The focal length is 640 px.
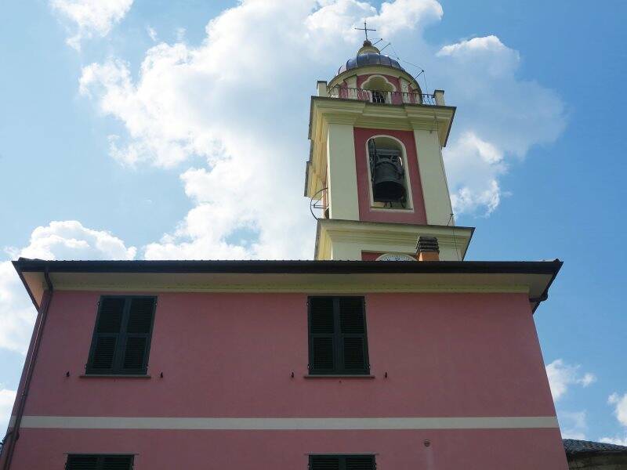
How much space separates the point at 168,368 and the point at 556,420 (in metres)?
6.42

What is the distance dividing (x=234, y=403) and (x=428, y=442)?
315 centimetres

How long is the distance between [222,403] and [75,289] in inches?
139

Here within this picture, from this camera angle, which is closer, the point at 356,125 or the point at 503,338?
the point at 503,338

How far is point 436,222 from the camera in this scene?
19328 millimetres

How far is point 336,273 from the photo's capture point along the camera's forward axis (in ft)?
37.7

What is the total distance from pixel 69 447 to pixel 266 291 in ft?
13.3

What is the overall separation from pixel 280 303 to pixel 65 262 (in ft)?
12.7

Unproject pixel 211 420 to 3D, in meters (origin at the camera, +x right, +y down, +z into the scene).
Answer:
(-1.63, 2.95, 10.16)

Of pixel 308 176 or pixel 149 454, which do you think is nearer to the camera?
pixel 149 454

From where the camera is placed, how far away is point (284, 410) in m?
10.3

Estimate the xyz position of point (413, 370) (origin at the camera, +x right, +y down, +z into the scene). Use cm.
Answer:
(169, 229, 1077)

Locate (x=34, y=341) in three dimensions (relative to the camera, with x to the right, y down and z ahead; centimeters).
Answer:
(-477, 183, 1091)

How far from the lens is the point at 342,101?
21.6 meters

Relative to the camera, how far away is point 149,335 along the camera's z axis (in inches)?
432

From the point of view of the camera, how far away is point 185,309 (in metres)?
11.3

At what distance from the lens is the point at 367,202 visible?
19.6 metres

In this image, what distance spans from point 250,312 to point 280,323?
1.85 feet

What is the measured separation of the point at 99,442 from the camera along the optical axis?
32.5ft

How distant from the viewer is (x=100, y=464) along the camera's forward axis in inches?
384
